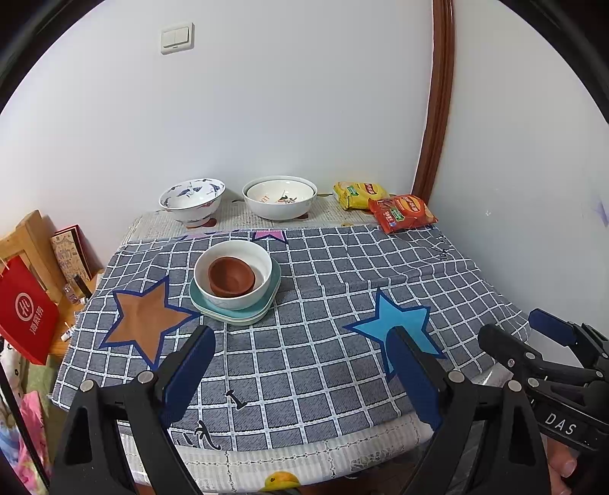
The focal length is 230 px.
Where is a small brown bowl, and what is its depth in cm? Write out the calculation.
Position in the image: (231, 275)
Edge pixels: (208, 277), (255, 277)
Apparent size = 255 − 208 = 47 px
True size ≈ 7.3 cm
Depth = focal length × true size / apparent size = 230 × 7.3 / 47 = 35.7 cm
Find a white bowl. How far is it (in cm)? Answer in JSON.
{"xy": [248, 251], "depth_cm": 38.0}
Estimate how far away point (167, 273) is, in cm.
41.4
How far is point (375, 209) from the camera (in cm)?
58.5
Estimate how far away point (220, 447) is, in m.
0.207
